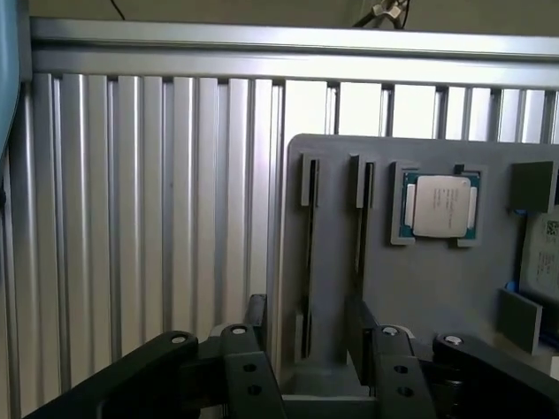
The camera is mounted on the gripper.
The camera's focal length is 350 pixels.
**Question:** Give the depth of the spot at (42, 50) relative to the camera. [meters] Answer in JSON.
**Answer:** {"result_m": 0.251}

**Question:** I'm checking: the spot at (133, 194) further than 0.1 meters from the camera? Answer in JSON.
**Answer:** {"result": true}

**Question:** How far away does the spot at (371, 75) sit from the point where this was shot? [meters] Answer in JSON.
**Answer:** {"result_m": 0.254}

**Question:** Would you say the spot at (447, 327) lies more than 0.5 meters from where the camera is? Answer in JSON.
**Answer:** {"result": false}

